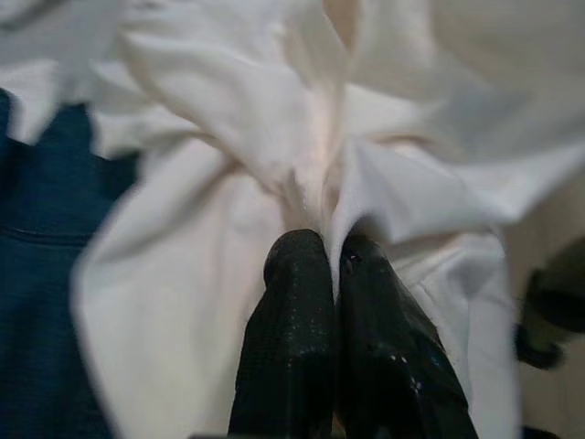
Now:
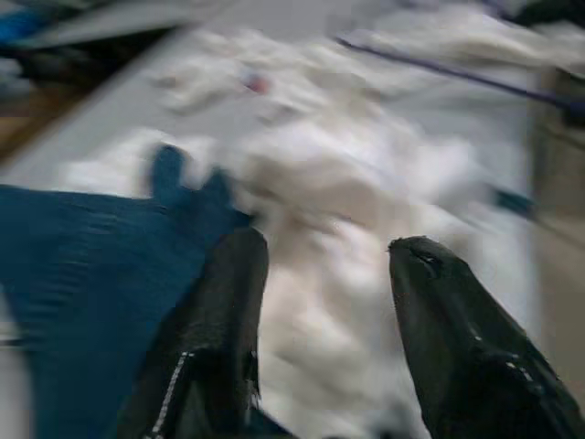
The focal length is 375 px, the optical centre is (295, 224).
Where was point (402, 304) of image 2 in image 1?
on the gripper
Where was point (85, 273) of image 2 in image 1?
out of view
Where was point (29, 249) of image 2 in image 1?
out of view
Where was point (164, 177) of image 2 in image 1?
out of view
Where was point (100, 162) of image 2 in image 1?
out of view
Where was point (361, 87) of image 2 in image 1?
out of view
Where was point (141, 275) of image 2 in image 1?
out of view
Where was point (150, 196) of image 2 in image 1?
out of view
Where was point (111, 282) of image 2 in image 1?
out of view
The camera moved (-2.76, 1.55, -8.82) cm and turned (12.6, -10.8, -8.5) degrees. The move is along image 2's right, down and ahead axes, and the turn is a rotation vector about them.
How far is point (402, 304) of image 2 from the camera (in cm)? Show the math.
Same point in image 1: it moves with the camera, so can't triangulate
Depth ≈ 8.6 cm
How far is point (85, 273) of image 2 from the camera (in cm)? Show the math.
Same point in image 1: out of view, so can't triangulate
Depth ≈ 19.5 cm
